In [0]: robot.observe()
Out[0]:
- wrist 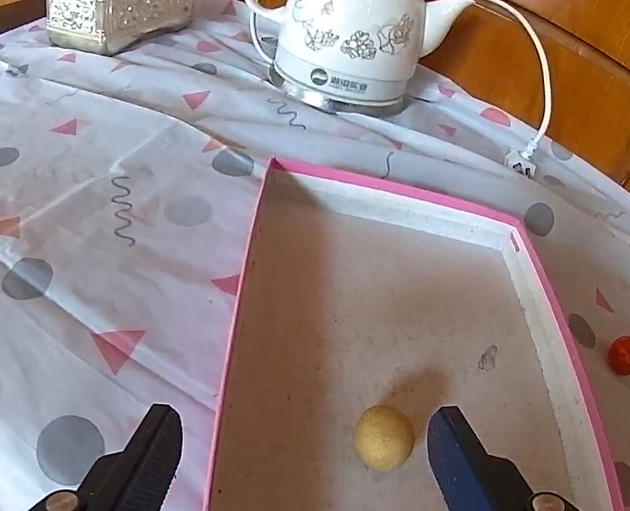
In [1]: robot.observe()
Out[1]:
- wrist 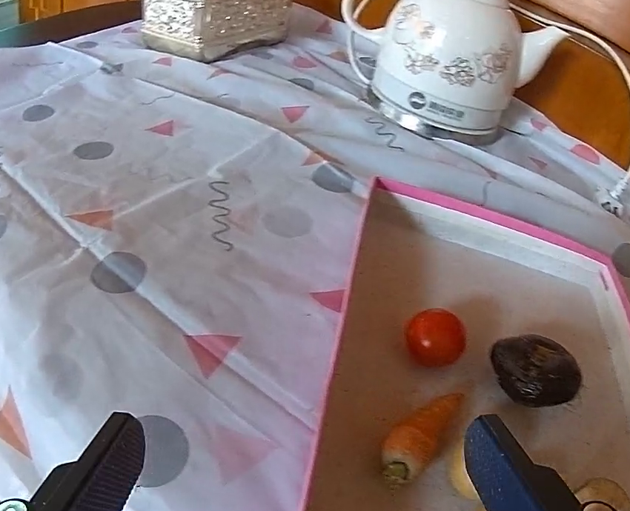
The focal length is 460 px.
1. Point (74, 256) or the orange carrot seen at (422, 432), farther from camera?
point (74, 256)
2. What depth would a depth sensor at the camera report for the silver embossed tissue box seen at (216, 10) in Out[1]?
45.3 cm
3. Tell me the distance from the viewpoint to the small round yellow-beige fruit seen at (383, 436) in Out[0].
17.0 cm
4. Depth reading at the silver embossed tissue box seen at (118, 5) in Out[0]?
42.0 cm
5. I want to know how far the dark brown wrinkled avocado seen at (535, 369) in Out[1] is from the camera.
19.2 cm
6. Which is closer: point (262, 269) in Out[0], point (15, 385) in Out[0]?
point (15, 385) in Out[0]
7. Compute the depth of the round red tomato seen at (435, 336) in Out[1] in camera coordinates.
20.3 cm
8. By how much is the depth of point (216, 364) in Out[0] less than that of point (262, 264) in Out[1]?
4.9 cm
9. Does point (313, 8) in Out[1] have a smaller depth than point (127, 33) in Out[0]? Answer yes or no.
no
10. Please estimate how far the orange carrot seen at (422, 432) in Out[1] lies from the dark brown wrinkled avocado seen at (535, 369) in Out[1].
6.9 cm
